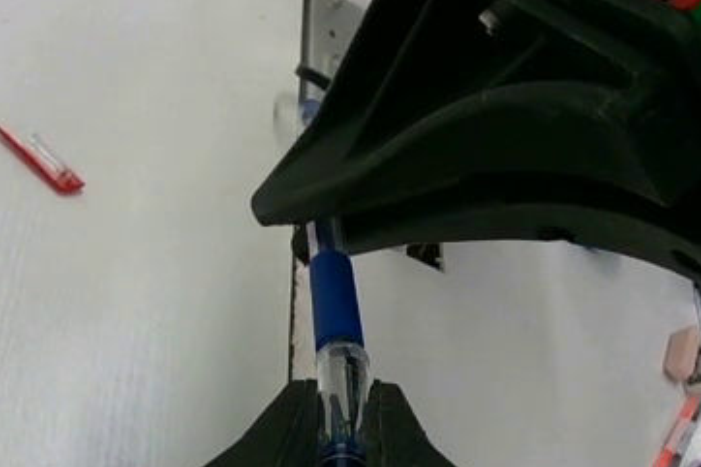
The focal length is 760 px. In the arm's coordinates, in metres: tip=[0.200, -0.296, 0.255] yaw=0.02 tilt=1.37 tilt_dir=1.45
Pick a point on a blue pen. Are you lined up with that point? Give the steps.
Blue pen: at (337, 334)
Spot straight below the gripper: (339, 399)
Gap right in the picture ≈ 0.002 m
Gap up in the picture ≈ 0.016 m
Picture right, in the arm's axes = (cos(yaw), sin(yaw)) = (cos(0.02), sin(0.02)) = (1.000, 0.020)
Picture up, in the arm's axes = (-sin(yaw), cos(yaw)) = (-0.020, 1.000)
Move = gap right × picture right + gap up × picture up = 0.002 × (1.000, 0.020) + 0.016 × (-0.020, 1.000) = (0.002, 0.016) m
Goal = tip + move = (0.200, -0.296) + (0.002, 0.016) = (0.202, -0.280) m
Distance to move = √(0.002² + 0.016²) = 0.016 m
Lined up (within 0.02 m)? 0.016 < 0.02, so yes
